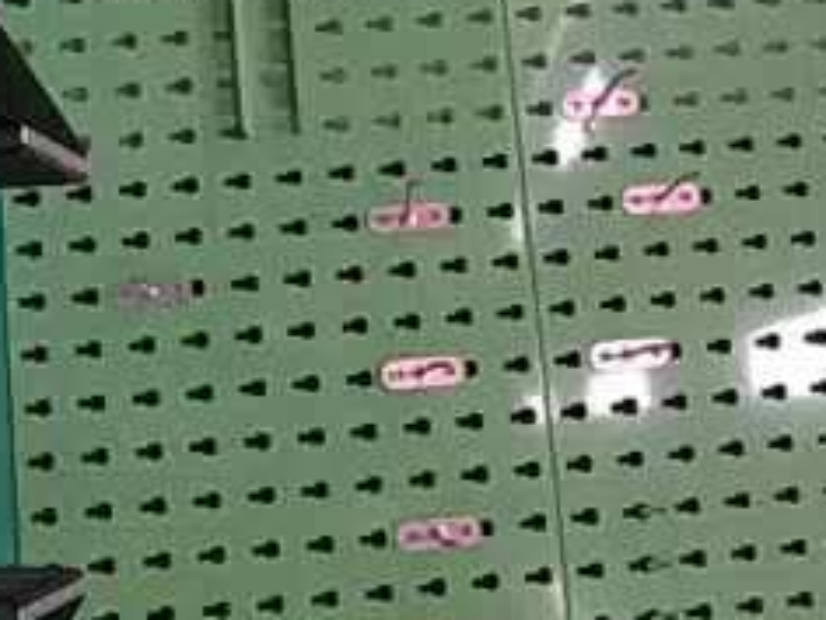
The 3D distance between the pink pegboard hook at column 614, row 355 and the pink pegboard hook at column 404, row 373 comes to 22.9 cm.
